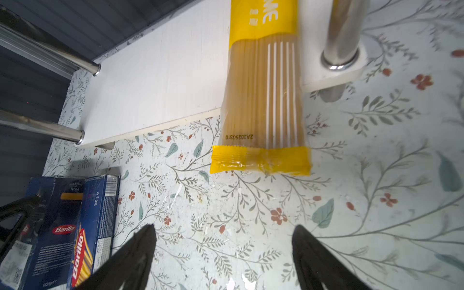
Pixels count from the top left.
From fingertips to the narrow Barilla spaghetti box at <95, 225>, what's the distance (m)? Reply in plain English.
0.323 metres from the fingertips.
Sideways and up-down adjustment to point the claw at the yellow plastic spaghetti bag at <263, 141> (m)? Reply in plain English.
You'd go 0.035 metres to the right and 0.026 metres up.
What's the approach-axis offset to the yellow plastic spaghetti bag from the fingertips (m)? Reply in plain English.
0.060 metres or so.
